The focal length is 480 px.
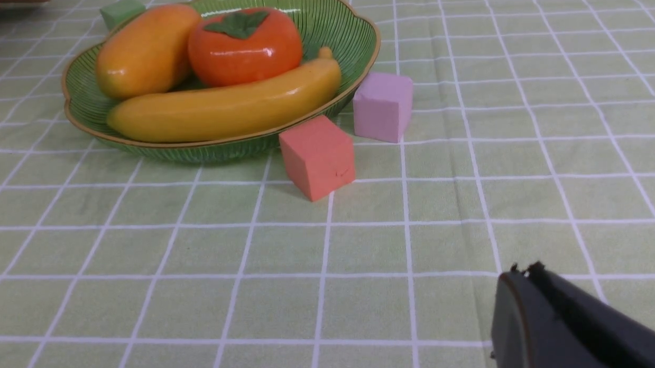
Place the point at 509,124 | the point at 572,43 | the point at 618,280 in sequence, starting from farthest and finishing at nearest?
the point at 572,43 → the point at 509,124 → the point at 618,280

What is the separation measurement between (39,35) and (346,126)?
1.282ft

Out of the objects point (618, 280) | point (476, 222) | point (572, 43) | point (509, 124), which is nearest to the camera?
point (618, 280)

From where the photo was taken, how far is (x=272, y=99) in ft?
1.137

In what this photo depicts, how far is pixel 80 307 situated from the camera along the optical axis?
0.267 meters

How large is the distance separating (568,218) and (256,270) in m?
0.183

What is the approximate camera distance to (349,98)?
0.338 metres

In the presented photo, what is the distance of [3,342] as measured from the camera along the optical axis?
0.256 m

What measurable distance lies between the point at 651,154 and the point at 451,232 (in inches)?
5.91

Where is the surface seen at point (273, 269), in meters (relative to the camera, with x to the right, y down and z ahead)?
(-0.031, 0.049, 0.273)

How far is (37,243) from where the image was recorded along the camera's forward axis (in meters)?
0.307

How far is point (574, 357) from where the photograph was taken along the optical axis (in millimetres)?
78

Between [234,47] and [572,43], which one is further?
[572,43]

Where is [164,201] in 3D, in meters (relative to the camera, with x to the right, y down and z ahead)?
(-0.109, 0.012, 0.324)

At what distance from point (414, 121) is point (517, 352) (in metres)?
0.293

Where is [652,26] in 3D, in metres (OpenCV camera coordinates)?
(0.294, -0.143, 0.430)

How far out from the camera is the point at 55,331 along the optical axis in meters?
0.257

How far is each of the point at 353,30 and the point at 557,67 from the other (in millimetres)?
173

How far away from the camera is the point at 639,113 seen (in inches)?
13.46

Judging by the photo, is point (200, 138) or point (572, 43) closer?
point (200, 138)

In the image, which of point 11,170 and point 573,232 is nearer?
point 573,232

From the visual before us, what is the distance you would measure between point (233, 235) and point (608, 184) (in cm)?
23.4

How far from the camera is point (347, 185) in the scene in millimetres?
318
